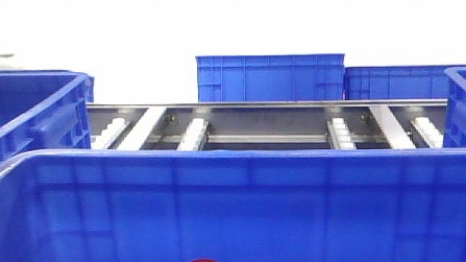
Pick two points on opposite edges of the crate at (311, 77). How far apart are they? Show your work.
Real span: about 37.5 cm
Opposite edges: (198, 79), (342, 77)
Span in the image = sqrt((342 - 198)^2 + (79 - 77)^2) = 144 px
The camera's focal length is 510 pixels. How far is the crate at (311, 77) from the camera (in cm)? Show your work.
Depth = focal length * real span / span in the image = 510 * 37.5 / 144 = 132.8 cm
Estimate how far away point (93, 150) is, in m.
0.458
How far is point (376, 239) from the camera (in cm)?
46.3
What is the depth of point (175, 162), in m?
0.446
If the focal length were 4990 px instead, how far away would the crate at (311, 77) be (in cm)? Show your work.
Depth = focal length * real span / span in the image = 4990 * 37.5 / 144 = 1299.5 cm
